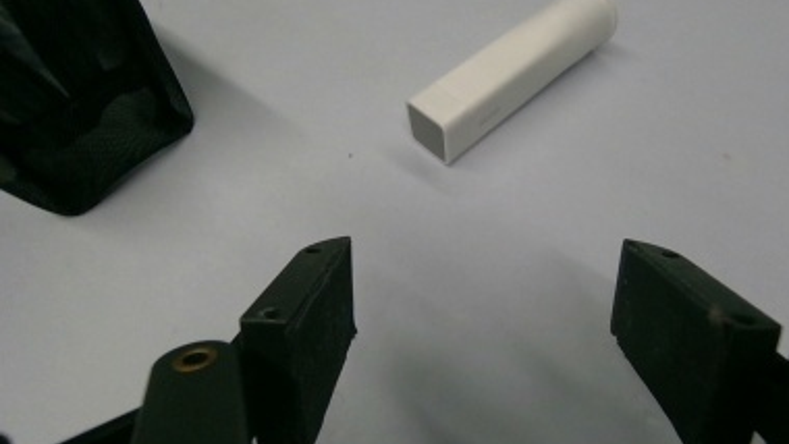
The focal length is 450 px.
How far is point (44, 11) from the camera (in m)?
0.12
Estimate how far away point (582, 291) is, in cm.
13.3
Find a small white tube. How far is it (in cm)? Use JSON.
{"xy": [464, 104], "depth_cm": 14.5}
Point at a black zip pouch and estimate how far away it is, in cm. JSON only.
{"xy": [96, 111], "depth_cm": 14.0}
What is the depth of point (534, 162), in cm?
15.8
